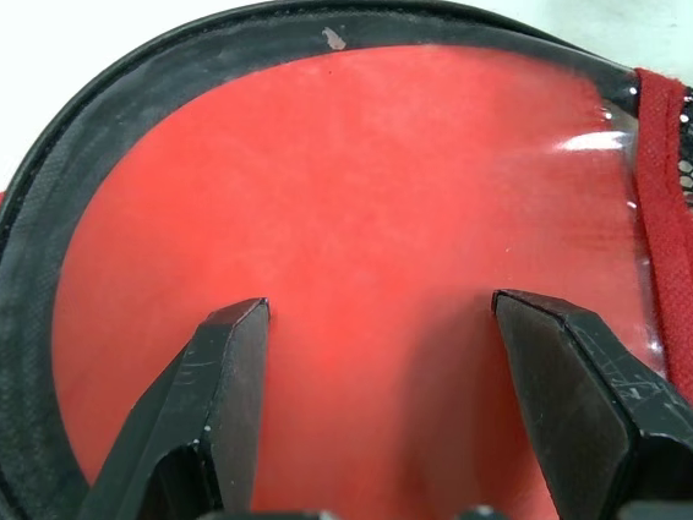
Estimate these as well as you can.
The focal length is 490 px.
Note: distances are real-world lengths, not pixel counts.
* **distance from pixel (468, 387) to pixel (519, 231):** 4.2 cm
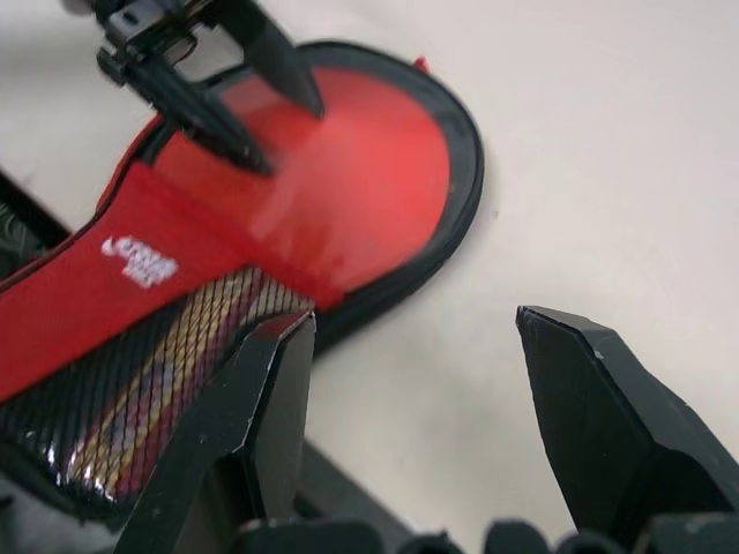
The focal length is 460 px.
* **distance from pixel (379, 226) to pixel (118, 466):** 14.7 cm
